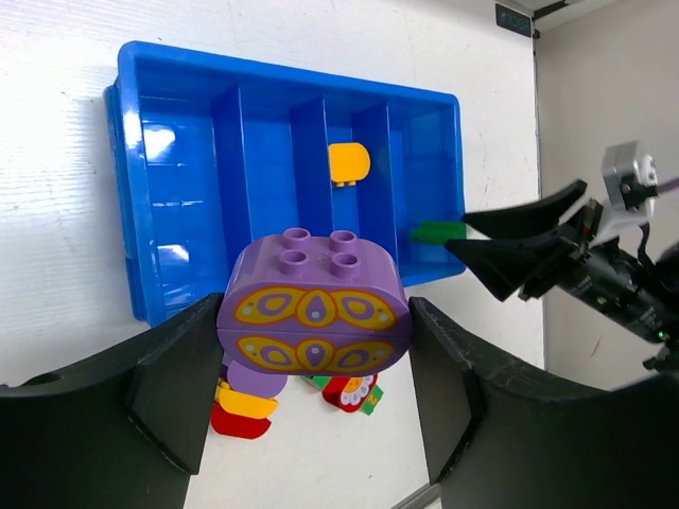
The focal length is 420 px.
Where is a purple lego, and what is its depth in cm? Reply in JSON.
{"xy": [314, 304], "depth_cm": 12.8}
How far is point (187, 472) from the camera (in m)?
0.11
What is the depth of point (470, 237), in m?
0.46
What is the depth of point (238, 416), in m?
0.37
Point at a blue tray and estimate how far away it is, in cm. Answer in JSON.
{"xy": [220, 138], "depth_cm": 36.5}
